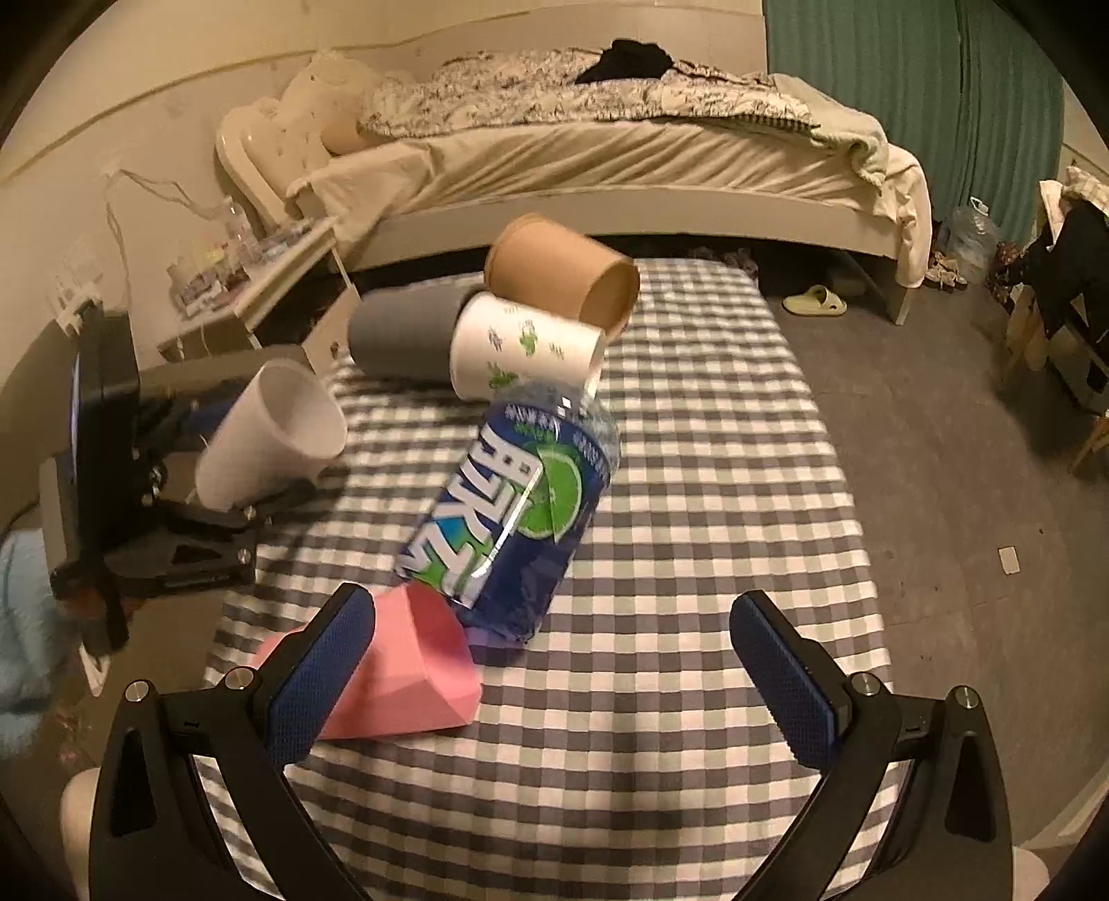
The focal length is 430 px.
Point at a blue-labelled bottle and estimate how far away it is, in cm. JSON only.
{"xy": [494, 545], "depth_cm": 15.1}
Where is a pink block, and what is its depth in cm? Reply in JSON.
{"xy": [417, 680], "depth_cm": 12.7}
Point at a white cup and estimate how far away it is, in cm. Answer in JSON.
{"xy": [283, 411], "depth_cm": 20.9}
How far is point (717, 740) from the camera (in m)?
0.148
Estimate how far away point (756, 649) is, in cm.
8.9
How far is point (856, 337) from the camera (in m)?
1.038
